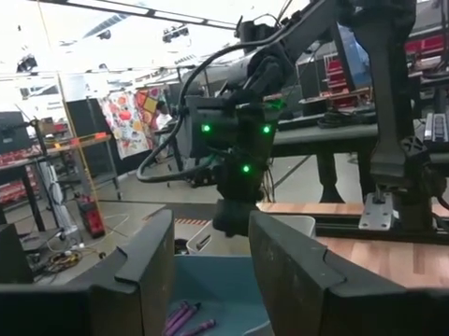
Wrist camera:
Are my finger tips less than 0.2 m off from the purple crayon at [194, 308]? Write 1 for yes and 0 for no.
0

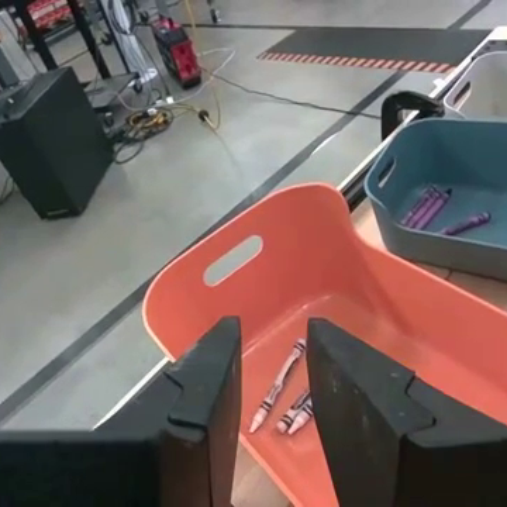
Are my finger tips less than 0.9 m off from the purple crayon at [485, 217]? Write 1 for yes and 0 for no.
1

